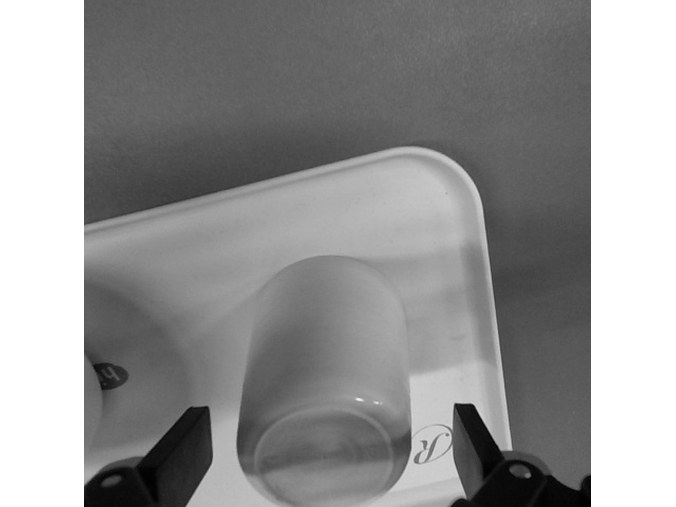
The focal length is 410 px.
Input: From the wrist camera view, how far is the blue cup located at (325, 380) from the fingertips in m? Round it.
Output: 0.05
